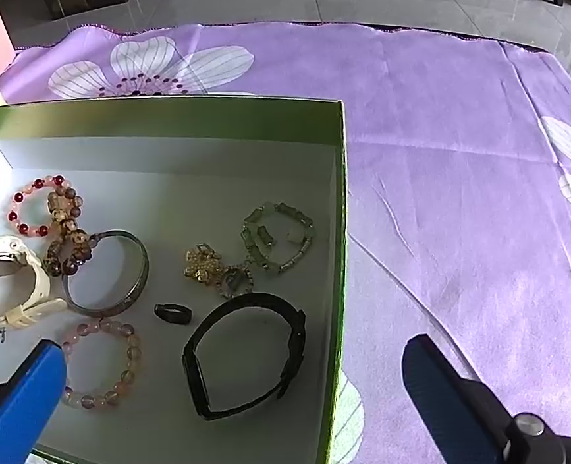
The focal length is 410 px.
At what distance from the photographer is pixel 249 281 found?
235 millimetres

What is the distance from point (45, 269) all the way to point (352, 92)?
284mm

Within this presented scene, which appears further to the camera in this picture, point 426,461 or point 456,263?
point 456,263

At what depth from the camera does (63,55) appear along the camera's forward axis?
1.257 feet

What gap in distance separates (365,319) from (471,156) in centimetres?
16.8

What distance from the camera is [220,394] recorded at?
0.658ft

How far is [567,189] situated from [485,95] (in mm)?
123

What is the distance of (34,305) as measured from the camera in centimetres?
21.1

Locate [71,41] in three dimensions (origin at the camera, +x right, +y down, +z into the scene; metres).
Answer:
(-0.243, -0.224, 0.386)

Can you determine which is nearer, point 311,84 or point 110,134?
point 110,134

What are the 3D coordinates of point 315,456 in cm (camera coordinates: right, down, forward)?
(1.8, 11.2, 18.2)

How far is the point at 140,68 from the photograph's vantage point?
1.202 ft

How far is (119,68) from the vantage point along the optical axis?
1.196ft

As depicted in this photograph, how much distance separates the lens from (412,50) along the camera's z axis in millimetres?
383

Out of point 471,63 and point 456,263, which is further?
point 471,63

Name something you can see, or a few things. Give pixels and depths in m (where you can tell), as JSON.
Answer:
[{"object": "pink bead bracelet", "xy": [101, 363]}, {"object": "green stone bracelet", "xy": [279, 238]}, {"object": "black watch", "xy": [245, 358], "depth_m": 0.212}, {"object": "purple flowered cloth", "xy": [472, 206], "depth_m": 0.273}, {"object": "small dark ring", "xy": [172, 315]}]

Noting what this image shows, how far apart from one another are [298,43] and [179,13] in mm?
1176

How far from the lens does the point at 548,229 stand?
0.859 feet
